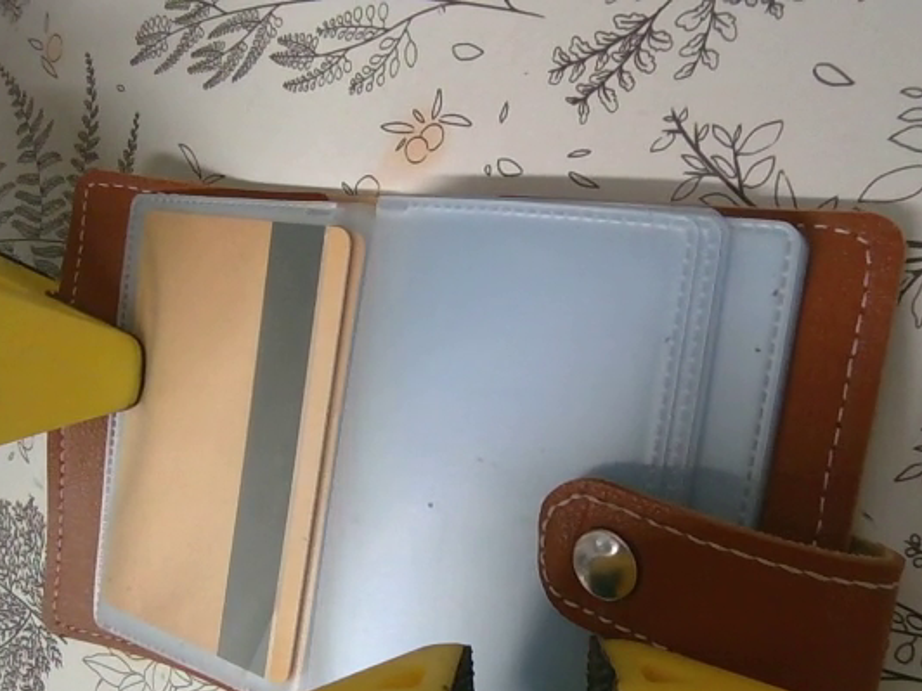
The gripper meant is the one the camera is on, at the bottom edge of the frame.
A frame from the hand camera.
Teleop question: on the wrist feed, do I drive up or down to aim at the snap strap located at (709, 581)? up
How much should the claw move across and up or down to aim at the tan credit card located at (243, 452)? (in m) left 0.055 m, up 0.010 m
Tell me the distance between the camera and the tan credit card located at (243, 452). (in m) 0.131 m
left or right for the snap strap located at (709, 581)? right
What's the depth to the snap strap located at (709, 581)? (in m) 0.080 m
